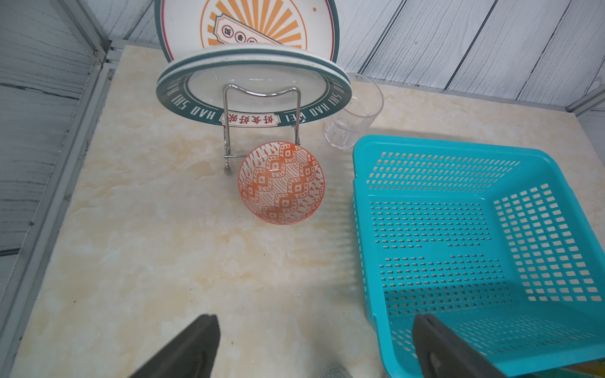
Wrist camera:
> Determine the axial distance between the fingertips and the patterned bowl at [281, 183].
[a] 9.6 inches
[b] 2.0 inches
[c] 4.4 inches
a
> Which direction, left or right, aligns the end effector with the patterned bowl at [281, 183]?
[a] left
[b] right
a
